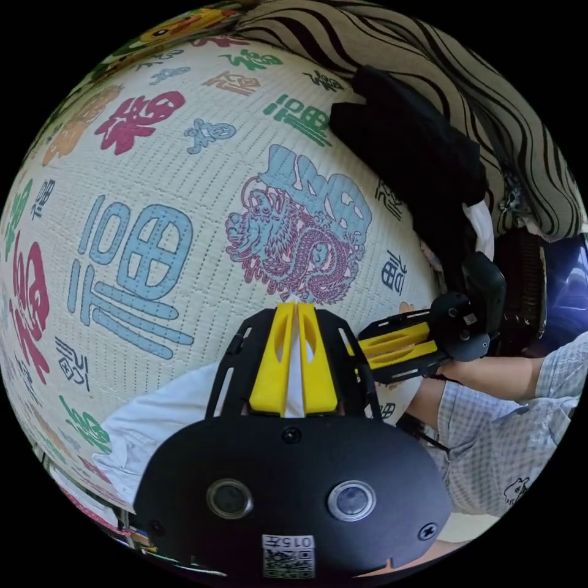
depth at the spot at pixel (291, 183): 0.180 m
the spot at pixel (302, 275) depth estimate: 0.200 m
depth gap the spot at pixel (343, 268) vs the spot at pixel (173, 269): 0.081 m
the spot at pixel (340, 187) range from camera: 0.210 m
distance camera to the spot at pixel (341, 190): 0.212 m
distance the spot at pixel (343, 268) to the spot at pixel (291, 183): 0.129 m
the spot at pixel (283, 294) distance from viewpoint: 0.193 m
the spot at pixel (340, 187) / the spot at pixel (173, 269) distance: 0.237 m
